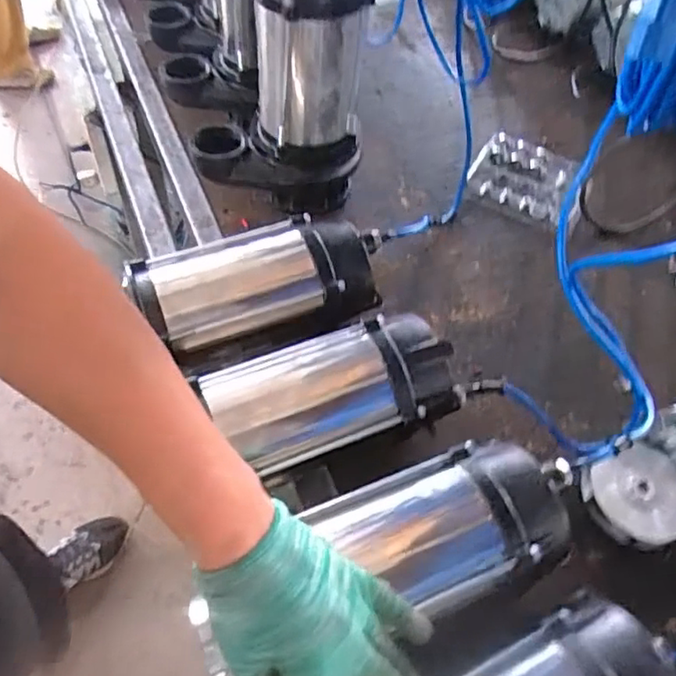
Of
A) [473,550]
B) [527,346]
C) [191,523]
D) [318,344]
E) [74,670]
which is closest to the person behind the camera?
[191,523]

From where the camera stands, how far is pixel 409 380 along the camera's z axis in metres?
0.562

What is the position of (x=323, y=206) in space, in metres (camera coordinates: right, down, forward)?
(-0.020, -0.184, 0.815)

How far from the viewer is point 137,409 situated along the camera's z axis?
1.213ft

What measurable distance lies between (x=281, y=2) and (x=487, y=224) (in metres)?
0.420

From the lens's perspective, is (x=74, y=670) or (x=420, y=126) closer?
(x=420, y=126)

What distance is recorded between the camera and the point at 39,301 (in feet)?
1.093

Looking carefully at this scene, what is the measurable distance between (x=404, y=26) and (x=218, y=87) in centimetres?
47.6

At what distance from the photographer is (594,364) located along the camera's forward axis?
714 mm

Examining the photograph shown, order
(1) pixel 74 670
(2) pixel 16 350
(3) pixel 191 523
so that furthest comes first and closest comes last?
(1) pixel 74 670 > (3) pixel 191 523 > (2) pixel 16 350

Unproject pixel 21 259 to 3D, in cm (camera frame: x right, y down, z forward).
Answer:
(-17.4, -4.3, 31.8)

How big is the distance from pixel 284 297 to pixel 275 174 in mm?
229

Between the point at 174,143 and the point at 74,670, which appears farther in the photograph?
the point at 74,670

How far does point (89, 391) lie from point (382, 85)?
0.818 metres

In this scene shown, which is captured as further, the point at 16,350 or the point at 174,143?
the point at 174,143

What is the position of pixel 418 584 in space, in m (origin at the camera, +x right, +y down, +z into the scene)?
(0.061, 0.188, 0.478)

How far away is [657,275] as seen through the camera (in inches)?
32.09

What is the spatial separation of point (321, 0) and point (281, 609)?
55.7cm

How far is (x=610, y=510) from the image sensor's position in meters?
0.603

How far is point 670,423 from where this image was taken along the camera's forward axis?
2.020 ft

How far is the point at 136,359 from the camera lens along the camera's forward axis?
36.3 centimetres

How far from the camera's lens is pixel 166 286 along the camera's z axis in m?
0.605

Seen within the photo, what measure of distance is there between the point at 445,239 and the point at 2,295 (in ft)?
2.011
